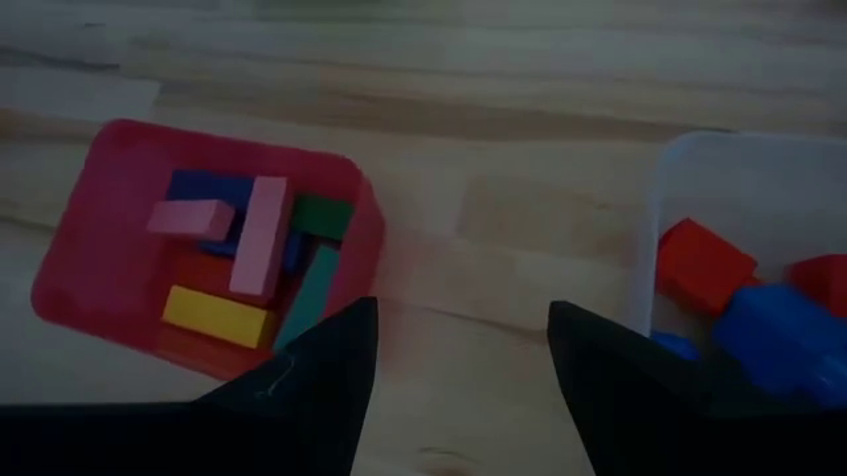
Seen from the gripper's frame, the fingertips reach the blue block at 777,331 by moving 5.5 inches to the right, 1.8 inches down and 2.5 inches forward.
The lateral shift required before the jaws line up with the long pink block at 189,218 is 6.6 inches to the left.
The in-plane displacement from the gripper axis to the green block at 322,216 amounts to 3.1 inches to the left and 1.0 inches down.
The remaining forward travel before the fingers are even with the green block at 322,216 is 6.5 inches.
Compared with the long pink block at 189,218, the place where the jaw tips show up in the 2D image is lower.
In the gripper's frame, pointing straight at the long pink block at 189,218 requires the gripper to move down.
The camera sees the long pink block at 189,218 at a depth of 11.0 inches.
